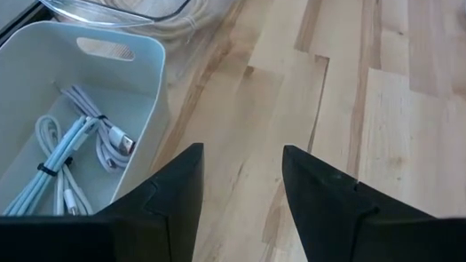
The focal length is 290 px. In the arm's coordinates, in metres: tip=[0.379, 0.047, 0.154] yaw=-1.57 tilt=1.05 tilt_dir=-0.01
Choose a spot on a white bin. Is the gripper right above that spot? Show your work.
White bin: pixel (28, 113)
Where the gripper would land: (228, 252)
Gap right in the picture ≈ -0.185 m
Gap up in the picture ≈ 0.112 m
Picture right, in the arm's axes = (cos(yaw), sin(yaw)) = (cos(-1.57), sin(-1.57)) = (0.001, -1.000)
Picture up, in the arm's axes = (-sin(yaw), cos(yaw)) = (1.000, 0.001)
Move = gap right * picture right + gap up * picture up = -0.185 * (0.001, -1.000) + 0.112 * (1.000, 0.001) = (0.112, 0.185) m
Goal = tip + move = (0.379, 0.047) + (0.112, 0.185) = (0.491, 0.232) m
Length of the move = sqrt(0.112^2 + 0.185^2) = 0.216 m
Lined up (within 0.02 m)? 0.216 >= 0.02, so no
